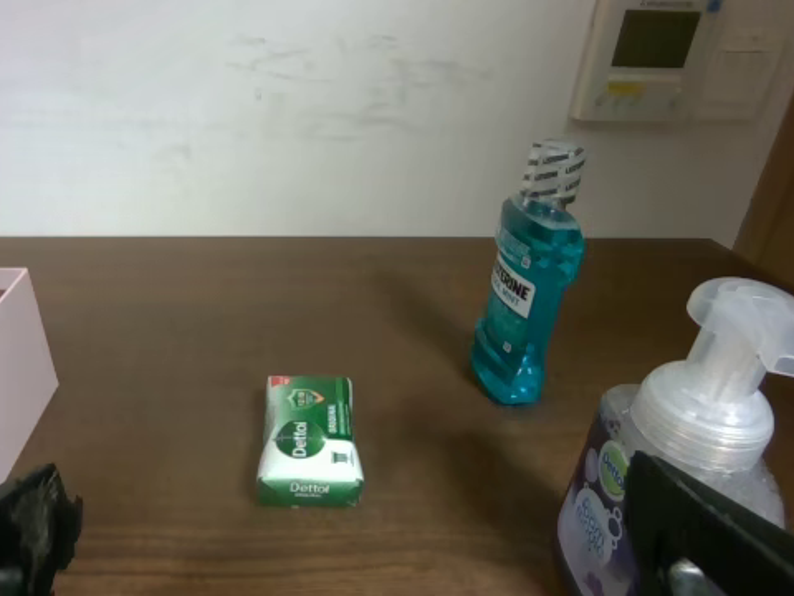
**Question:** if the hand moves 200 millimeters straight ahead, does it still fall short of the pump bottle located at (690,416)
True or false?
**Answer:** false

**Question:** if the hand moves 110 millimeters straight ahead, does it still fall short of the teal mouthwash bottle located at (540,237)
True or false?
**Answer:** true

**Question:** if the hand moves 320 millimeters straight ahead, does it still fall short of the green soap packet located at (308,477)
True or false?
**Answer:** false

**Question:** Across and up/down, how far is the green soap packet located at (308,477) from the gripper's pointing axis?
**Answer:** In gripper coordinates, pointing the fingers straight at the green soap packet located at (308,477) calls for a shift of 0.4 inches to the left and 5.3 inches down.

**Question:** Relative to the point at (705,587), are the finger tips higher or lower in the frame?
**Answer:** The finger tips are higher in the frame.

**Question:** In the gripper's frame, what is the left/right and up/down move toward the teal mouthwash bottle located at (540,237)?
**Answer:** Move the gripper 5.1 inches to the right and 1.3 inches down.

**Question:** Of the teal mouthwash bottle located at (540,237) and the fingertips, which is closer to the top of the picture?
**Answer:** The teal mouthwash bottle located at (540,237) is nearer the top of the picture than the fingertips.

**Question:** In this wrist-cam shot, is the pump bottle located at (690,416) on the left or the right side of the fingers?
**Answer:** Right, that's it.

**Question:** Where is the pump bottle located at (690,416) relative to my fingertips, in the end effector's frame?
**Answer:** The TCP reaches the pump bottle located at (690,416) after a tool-frame translation of 5.2 inches to the right, 1.9 inches down and 3.4 inches forward.

